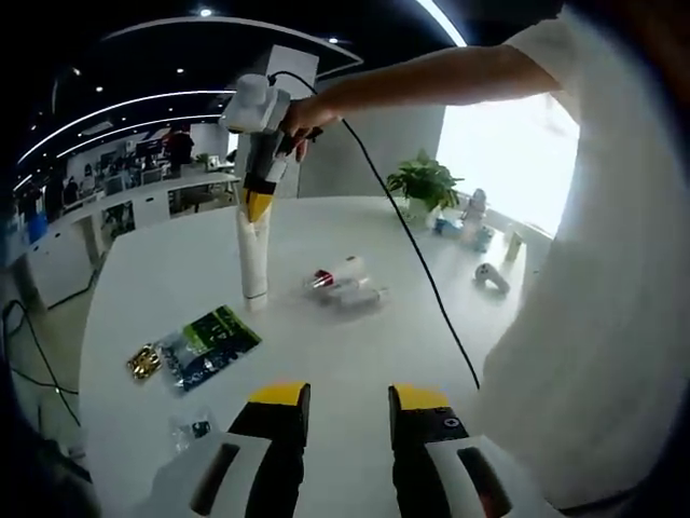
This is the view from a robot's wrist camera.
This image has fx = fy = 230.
Measured from the camera, the green sachet near x=208, y=342 is 29 centimetres away.
From the viewpoint of this photo, the tall white tube near x=252, y=259 is 33 centimetres away.
The range from the camera to the spot at x=265, y=139 is 24 centimetres.
Along the camera's viewing axis, the spot at x=396, y=153 is 237 centimetres out.
The distance from the camera to the spot at x=409, y=100 comes out to 21 centimetres.
Along the camera's viewing axis, the spot at x=525, y=150 is 143 centimetres out.
Taking the spot at x=295, y=378 as the reference, the spot at x=432, y=237 is farther away by 64 centimetres.
The camera sees the spot at x=314, y=410 at a depth of 24 centimetres.
